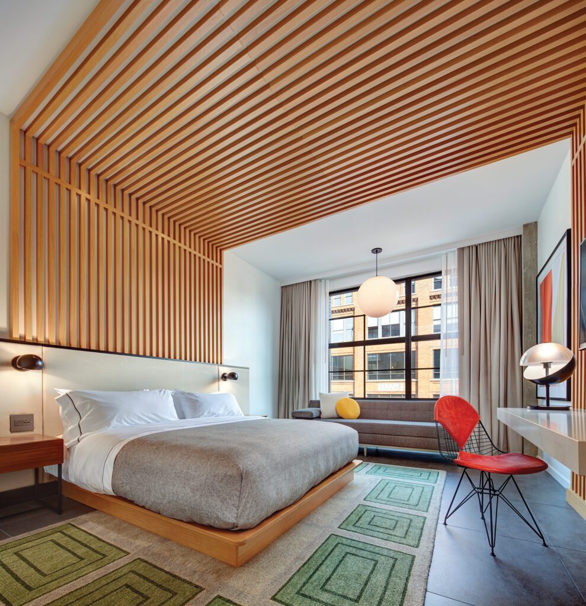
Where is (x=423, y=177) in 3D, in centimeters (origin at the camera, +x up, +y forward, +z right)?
(120, 350, 126)

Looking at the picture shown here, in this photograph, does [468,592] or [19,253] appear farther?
[19,253]

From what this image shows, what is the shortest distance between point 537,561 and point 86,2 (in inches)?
158

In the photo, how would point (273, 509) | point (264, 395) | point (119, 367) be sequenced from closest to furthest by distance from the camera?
point (273, 509)
point (119, 367)
point (264, 395)

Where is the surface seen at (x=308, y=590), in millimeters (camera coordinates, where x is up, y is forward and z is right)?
(-1301, 1643, 72)

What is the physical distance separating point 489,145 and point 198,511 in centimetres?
337

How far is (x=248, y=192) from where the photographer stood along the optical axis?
3.90 m

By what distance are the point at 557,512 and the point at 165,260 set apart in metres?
4.36

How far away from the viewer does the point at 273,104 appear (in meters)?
2.67

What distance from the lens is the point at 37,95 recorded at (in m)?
2.74

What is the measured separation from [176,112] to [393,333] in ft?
15.0

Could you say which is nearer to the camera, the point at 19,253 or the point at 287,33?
the point at 287,33

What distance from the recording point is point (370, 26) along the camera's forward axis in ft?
6.76

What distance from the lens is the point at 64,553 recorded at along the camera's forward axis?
76.6 inches

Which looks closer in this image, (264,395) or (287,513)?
(287,513)

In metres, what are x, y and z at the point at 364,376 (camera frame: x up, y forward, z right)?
(-1.25, 6.21, 1.22)

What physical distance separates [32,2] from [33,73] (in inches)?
24.9

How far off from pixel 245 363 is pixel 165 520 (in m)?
3.92

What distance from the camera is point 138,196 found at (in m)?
4.03

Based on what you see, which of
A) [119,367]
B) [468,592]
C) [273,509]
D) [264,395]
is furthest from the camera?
[264,395]

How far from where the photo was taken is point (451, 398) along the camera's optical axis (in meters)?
2.85

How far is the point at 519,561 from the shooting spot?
191 centimetres

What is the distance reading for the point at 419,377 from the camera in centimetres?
565
